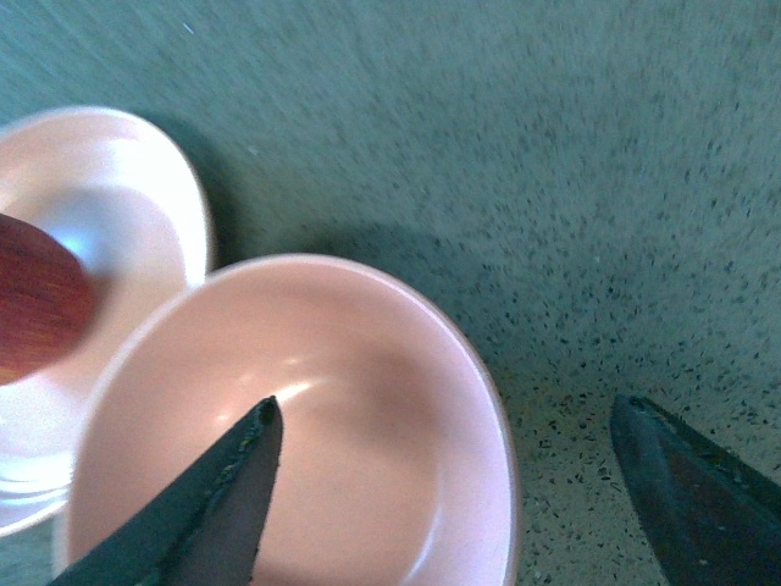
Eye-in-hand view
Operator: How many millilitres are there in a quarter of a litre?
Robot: 250 millilitres
Operator: Could you work out how far sideways the hand has to go to line up with the apple near x=38, y=311?
Robot: left by 15.8 cm
Operator: How far laterally do the gripper fingers have to travel to be aligned with the plate near x=109, y=195?
Robot: left by 15.9 cm
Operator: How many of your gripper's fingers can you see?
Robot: Two fingers
Operator: how far ahead of the gripper tips is the apple near x=38, y=311 along its axis
Robot: 9.8 cm
Operator: How far ahead of your fingertips is the plate near x=109, y=195, counting only the way the gripper faces?
Robot: 17.3 cm
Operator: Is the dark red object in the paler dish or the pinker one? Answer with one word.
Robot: Paler
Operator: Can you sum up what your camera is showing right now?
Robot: My dark gripper fingers are above a speckled grey-green surface, with an empty pink bowl in front and a paler dish holding a dark red, rounded object at the left.
